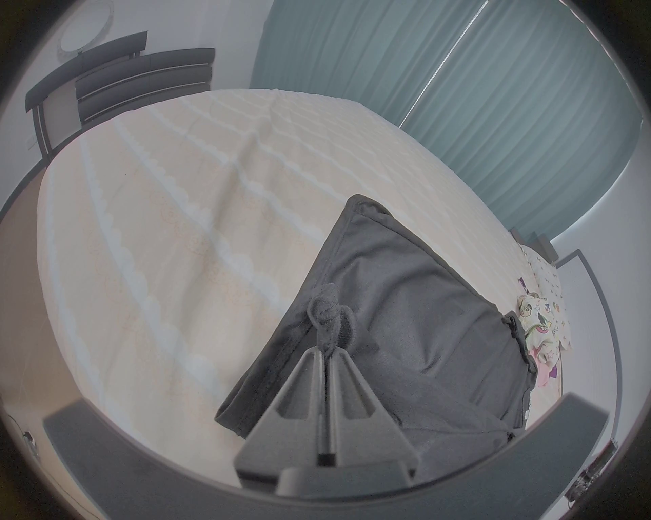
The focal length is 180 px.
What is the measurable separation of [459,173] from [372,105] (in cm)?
87.9

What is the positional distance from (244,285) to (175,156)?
20.6 centimetres

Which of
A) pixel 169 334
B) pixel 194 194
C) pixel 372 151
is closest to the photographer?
pixel 169 334

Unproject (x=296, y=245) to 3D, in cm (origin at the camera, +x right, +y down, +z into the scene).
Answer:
(-2.6, -1.5, 16.6)

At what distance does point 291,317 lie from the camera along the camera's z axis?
0.406ft

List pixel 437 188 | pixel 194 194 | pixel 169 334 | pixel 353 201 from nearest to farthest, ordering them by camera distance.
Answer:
pixel 169 334
pixel 194 194
pixel 353 201
pixel 437 188

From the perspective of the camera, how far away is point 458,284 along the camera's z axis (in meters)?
0.225

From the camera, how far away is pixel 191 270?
0.114 meters

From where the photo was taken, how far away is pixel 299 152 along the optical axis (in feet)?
0.844

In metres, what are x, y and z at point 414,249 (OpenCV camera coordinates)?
(0.115, -0.014, 0.211)

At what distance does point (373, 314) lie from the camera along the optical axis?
146 mm

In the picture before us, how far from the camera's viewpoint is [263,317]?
0.402 feet

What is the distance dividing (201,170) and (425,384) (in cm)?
31.5

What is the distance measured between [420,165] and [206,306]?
2.258ft

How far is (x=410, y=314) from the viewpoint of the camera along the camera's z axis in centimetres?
16.1

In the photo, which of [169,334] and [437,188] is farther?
[437,188]

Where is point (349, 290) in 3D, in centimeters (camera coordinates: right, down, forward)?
(2.1, 2.5, 14.7)

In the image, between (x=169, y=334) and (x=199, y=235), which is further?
(x=199, y=235)

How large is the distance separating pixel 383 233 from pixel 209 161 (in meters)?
0.234

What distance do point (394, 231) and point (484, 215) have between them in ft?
2.786

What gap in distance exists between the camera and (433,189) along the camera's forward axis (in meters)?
0.427

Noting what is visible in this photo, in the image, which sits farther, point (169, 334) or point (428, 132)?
point (428, 132)

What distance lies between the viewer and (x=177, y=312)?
0.320 feet
